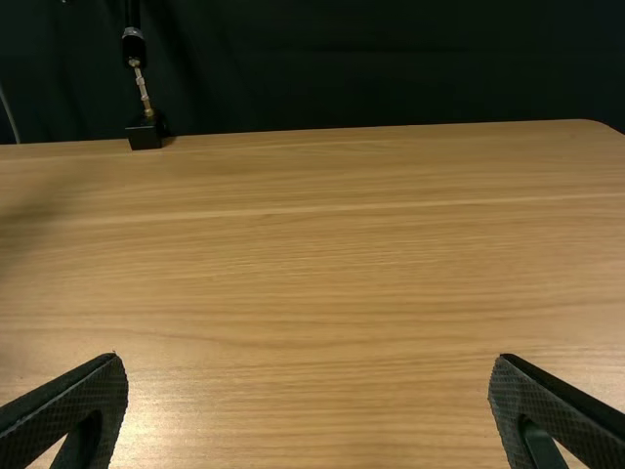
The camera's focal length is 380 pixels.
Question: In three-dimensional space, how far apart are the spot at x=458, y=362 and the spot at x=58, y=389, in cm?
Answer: 24.6 cm

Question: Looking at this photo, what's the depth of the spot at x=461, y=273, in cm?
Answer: 32.7 cm

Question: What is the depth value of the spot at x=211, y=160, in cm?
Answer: 52.6 cm

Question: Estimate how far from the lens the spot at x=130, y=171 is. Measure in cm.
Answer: 51.0 cm

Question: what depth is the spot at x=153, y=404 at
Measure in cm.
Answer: 24.2 cm

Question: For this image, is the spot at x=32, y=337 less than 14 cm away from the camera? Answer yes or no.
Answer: No

